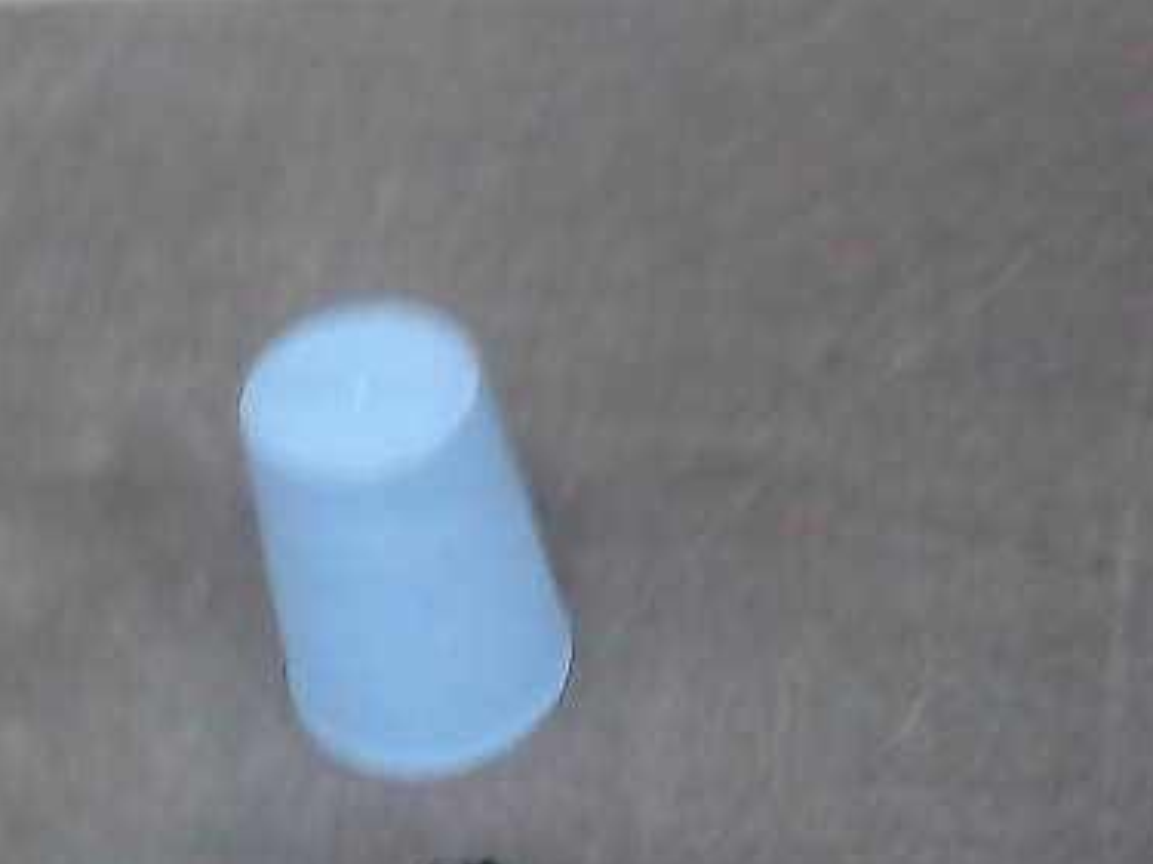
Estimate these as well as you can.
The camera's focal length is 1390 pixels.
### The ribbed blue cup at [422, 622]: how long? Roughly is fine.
Approx. 13 cm.

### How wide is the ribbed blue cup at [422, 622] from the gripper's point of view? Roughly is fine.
Approx. 7 cm.

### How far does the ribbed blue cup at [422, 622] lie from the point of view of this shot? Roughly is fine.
Approx. 35 cm.

